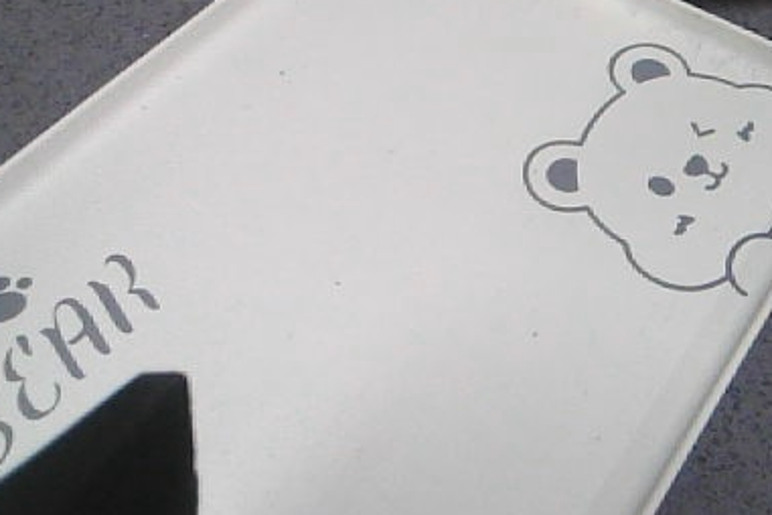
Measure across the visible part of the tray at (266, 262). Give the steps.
Real size ~ 26.4 cm
Edge pixels: (46, 134), (661, 492)
Size in the image = sqrt((661 - 46)**2 + (492 - 134)**2) = 712 px
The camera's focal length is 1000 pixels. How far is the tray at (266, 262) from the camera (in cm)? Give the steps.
Distance from the camera = focal length * real size / size in the image = 1000 * 26.4 / 712 = 37.1 cm
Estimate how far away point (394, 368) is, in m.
0.34
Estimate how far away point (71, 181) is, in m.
0.39
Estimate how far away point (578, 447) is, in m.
0.33
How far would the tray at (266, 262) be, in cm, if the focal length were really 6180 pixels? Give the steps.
Distance from the camera = focal length * real size / size in the image = 6180 * 26.4 / 712 = 229.1 cm
